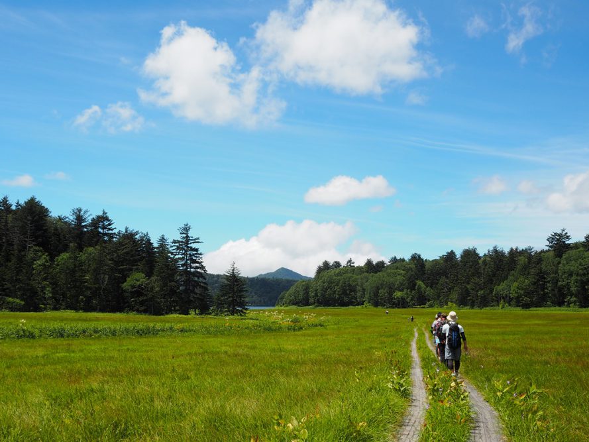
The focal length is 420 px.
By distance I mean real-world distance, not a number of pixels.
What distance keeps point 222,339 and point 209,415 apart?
81.1 feet

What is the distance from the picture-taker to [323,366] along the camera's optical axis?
1698 cm

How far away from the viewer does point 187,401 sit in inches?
399

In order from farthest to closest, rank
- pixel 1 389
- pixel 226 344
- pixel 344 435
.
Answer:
pixel 226 344 → pixel 1 389 → pixel 344 435

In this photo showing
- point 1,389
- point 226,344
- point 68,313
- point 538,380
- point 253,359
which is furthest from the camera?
point 68,313

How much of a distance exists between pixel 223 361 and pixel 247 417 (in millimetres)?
11339

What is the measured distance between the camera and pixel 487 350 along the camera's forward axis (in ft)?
78.5

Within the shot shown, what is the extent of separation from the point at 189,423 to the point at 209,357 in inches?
501

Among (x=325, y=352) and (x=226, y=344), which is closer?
(x=325, y=352)

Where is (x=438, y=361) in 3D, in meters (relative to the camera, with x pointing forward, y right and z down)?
(17.94, 6.12, 6.00)

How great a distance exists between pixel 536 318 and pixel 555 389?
235 feet

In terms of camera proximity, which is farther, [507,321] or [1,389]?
[507,321]

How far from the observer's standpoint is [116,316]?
2307 inches

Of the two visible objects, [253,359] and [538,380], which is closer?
[538,380]

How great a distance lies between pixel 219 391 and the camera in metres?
11.6

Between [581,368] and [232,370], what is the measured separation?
14.2 metres

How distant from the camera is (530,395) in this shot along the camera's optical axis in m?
9.83

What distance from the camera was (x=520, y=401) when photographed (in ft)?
29.6

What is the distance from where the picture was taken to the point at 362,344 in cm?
2792

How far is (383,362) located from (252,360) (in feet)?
20.2

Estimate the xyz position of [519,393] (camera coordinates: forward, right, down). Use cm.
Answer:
(1041, 553, 427)

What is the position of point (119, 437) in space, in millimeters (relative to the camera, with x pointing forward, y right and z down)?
(7936, -3333, 4131)

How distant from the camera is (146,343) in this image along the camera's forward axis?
2831cm
